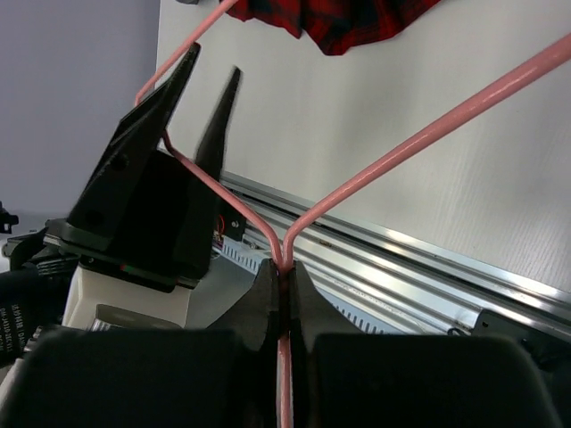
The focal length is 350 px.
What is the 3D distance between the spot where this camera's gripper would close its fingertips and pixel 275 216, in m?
0.46

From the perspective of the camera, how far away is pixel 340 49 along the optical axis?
1.600 feet

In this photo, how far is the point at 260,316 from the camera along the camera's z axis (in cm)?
8.7

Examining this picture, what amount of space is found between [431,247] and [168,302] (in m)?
0.35

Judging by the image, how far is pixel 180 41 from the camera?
730mm

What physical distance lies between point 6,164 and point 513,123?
86.1 centimetres

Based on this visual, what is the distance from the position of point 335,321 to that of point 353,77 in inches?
18.40

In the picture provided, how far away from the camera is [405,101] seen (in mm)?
442

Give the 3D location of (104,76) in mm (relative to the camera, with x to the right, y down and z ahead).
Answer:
(-408, -314, 766)

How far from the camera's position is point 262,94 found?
0.60m

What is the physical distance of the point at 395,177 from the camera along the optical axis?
463 mm

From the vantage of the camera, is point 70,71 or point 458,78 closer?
point 458,78

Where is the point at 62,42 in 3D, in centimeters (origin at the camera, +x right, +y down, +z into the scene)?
(-45.3, -35.1, 68.9)

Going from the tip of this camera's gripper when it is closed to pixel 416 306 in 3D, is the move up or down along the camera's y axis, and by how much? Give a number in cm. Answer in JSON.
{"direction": "down", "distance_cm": 9.8}

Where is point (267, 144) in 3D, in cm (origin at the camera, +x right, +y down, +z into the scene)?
(-3.8, -12.6, 60.4)

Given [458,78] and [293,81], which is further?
[293,81]

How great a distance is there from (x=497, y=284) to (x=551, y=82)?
8.69 inches

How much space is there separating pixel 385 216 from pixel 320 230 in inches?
4.39

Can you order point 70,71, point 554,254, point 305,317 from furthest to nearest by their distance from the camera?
point 70,71 > point 554,254 > point 305,317

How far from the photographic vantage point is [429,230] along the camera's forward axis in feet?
1.45

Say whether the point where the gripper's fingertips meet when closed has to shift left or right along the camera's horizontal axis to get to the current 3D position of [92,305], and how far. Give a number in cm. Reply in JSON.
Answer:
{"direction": "left", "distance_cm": 9.6}

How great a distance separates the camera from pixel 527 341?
0.03 m

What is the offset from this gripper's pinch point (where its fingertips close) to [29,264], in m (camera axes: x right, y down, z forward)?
(-0.173, 0.012, 0.084)

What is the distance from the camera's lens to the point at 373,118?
474 mm

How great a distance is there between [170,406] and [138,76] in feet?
3.06

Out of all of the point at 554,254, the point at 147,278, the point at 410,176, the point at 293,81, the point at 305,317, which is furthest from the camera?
the point at 293,81

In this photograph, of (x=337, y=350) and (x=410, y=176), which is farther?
(x=410, y=176)
